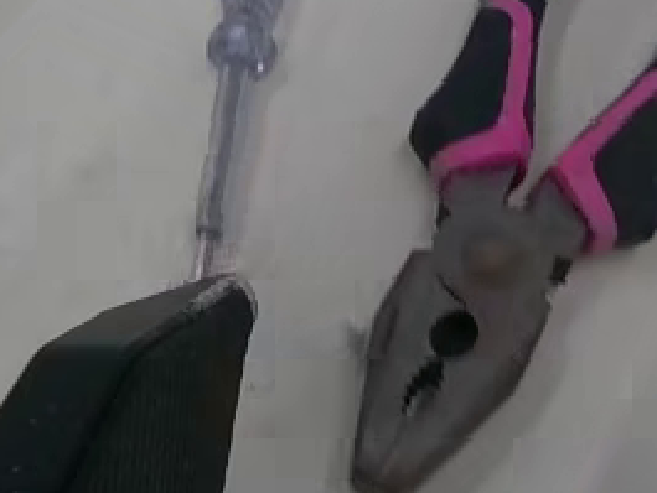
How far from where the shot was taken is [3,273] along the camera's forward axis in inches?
6.98

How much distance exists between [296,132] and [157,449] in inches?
4.70

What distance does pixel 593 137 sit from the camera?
0.17m

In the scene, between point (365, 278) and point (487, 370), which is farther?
point (365, 278)

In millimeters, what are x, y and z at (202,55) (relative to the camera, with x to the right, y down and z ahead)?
(-25, -39, 203)

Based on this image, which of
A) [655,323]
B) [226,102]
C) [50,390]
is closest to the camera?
[50,390]

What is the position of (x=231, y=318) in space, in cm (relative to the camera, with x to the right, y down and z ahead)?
(-0.9, 0.7, 10.0)

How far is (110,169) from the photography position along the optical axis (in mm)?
188

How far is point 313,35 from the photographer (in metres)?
0.20

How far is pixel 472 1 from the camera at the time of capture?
211 millimetres

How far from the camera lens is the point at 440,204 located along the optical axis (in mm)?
169

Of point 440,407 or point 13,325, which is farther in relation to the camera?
point 13,325

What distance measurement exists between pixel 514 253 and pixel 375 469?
4.3 centimetres

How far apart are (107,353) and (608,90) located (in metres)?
0.15

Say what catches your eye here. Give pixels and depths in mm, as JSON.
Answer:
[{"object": "pliers", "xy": [494, 261], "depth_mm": 160}]

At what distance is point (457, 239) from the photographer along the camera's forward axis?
16.3 centimetres

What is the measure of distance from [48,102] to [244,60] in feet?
0.12

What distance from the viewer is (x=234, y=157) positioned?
188 millimetres
